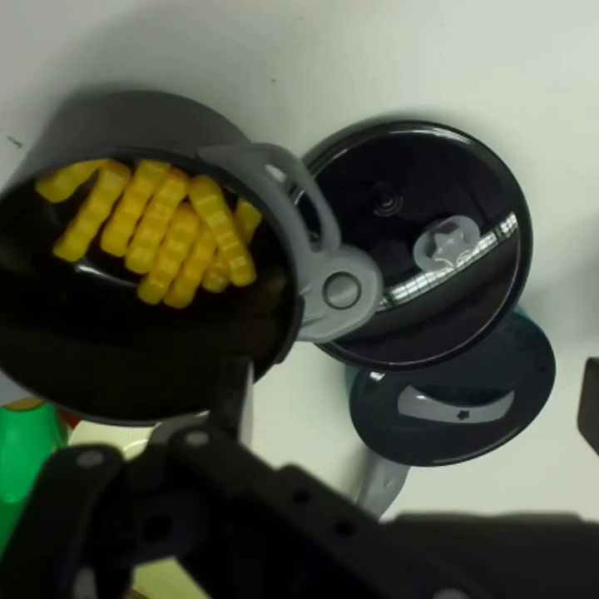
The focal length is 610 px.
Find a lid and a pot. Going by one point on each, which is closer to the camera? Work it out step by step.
Lid: pixel (435, 414), depth ≈ 32.3 cm
Pot: pixel (91, 350), depth ≈ 27.3 cm
Compare the depths: 27.3 < 32.3
Closer to the camera: pot
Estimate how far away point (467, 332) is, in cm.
30.4
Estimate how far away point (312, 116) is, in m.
0.270
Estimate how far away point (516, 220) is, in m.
0.289
